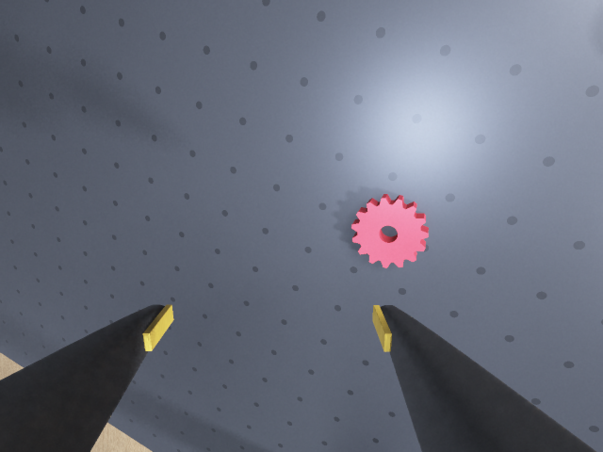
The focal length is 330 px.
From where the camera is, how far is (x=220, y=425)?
340mm

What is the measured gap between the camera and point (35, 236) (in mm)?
343

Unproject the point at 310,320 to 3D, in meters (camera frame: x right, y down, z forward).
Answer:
(0.007, 0.073, 0.256)

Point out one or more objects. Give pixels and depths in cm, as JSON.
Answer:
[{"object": "gear", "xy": [390, 244], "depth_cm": 20.3}]

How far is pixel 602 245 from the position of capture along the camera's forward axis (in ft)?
0.571

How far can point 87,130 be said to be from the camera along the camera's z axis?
27.1 centimetres

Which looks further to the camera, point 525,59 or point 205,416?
point 205,416

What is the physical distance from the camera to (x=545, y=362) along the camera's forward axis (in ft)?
0.671

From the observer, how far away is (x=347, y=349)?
9.98 inches

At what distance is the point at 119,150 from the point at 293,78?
0.158 meters

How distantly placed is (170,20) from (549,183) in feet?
0.804

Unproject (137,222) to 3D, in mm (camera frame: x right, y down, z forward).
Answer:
(-141, -3, 286)

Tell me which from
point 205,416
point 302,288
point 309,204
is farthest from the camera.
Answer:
point 205,416

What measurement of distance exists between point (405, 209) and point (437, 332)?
0.092 metres

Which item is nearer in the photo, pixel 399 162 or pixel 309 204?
pixel 399 162

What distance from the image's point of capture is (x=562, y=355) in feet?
0.655

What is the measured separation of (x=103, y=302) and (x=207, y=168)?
0.675ft

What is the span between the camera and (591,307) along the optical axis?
18.6cm
